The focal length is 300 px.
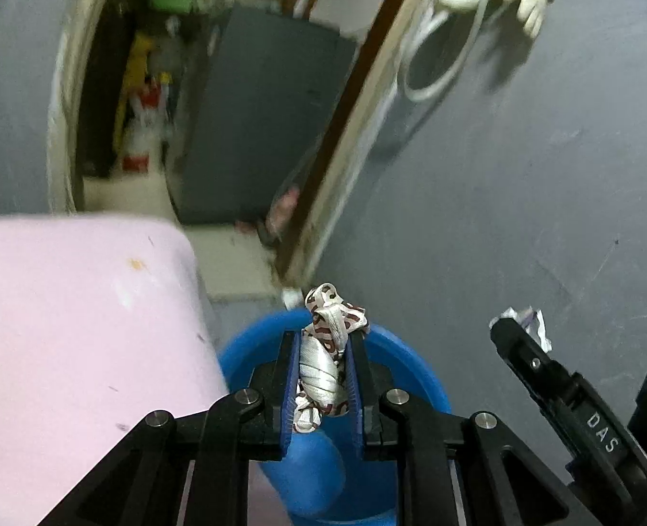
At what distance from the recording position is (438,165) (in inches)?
26.07

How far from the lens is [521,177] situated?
49.3 cm

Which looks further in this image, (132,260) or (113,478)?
(132,260)

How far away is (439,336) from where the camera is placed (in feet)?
2.206

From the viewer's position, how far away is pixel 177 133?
1038mm

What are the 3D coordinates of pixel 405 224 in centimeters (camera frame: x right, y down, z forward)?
(21.9, -10.2, 76.0)

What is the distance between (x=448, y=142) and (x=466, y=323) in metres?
0.435

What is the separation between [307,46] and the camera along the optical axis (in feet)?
2.603

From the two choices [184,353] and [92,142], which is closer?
[184,353]

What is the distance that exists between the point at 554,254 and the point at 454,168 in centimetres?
30.7

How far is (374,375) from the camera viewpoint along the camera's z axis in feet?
0.292

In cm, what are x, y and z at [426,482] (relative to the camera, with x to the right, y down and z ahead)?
(2.1, 4.4, 4.4)

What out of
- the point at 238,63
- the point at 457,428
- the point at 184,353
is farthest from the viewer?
the point at 238,63

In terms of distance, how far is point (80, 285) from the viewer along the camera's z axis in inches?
6.18

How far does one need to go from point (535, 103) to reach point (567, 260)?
0.331 meters

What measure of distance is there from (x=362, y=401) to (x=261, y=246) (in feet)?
3.667

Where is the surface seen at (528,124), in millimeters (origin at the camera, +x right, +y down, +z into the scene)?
(432, -291, 458)

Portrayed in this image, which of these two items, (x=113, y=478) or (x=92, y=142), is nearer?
(x=113, y=478)

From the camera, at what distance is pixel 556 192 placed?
1.410 ft

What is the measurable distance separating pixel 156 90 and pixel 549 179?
151.9cm

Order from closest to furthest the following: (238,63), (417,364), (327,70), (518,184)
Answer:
(417,364) < (518,184) < (238,63) < (327,70)

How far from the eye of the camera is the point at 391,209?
79.6 cm

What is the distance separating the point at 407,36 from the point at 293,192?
0.737 metres
